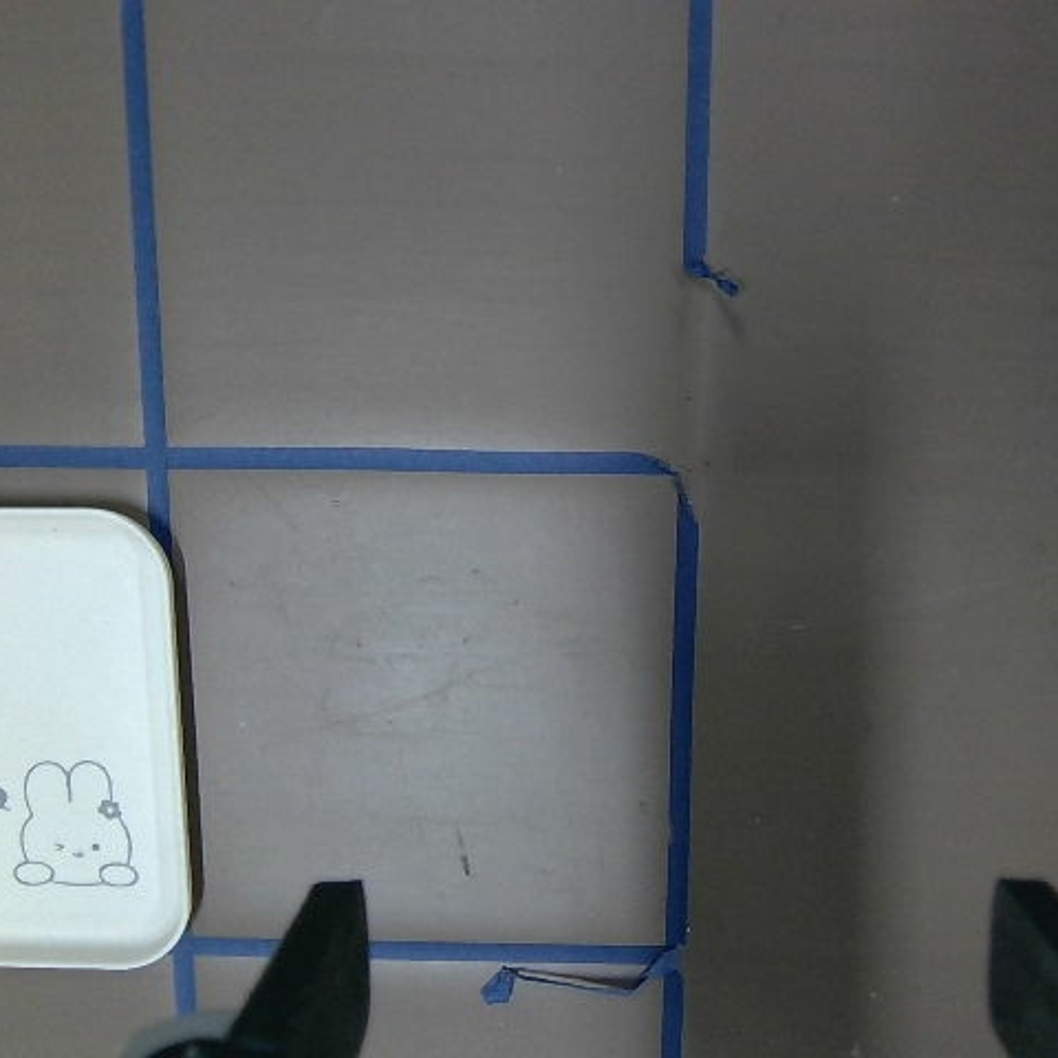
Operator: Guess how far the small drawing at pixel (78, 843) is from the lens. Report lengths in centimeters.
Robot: Looking through the camera, the small drawing at pixel (78, 843) is about 48.8 cm away.
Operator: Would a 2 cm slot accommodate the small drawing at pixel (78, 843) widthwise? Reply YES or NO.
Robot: NO.
